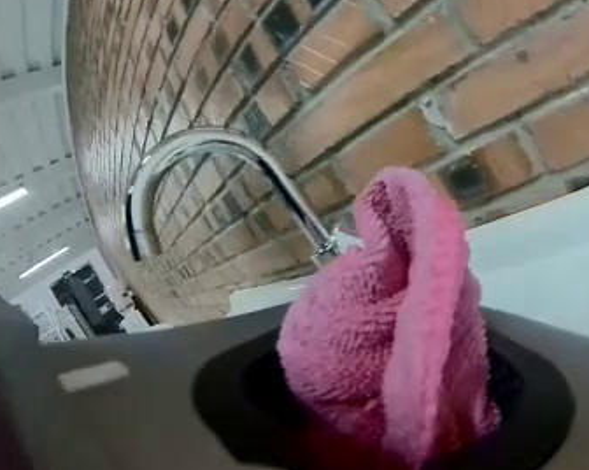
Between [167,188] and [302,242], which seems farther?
[167,188]

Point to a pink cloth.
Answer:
(390, 311)

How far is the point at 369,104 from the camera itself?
0.225m

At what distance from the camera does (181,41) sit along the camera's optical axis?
38.0cm

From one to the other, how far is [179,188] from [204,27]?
392 mm

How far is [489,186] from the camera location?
0.187 meters

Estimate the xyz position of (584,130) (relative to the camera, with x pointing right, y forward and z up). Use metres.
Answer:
(0.211, 0.108, 0.067)

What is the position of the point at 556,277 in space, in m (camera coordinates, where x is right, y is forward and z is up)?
(0.192, 0.143, -0.047)

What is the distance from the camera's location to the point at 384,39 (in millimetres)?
180

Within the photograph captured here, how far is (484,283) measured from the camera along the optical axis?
20.1 cm

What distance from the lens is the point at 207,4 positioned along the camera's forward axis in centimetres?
30.2

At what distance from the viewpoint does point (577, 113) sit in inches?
4.16

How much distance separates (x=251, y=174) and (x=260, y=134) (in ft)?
0.248

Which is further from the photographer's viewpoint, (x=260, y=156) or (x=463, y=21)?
(x=260, y=156)

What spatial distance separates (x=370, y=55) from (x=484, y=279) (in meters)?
0.236

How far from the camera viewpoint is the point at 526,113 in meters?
0.134

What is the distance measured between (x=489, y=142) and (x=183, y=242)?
84.7 cm

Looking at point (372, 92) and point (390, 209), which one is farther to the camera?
point (372, 92)
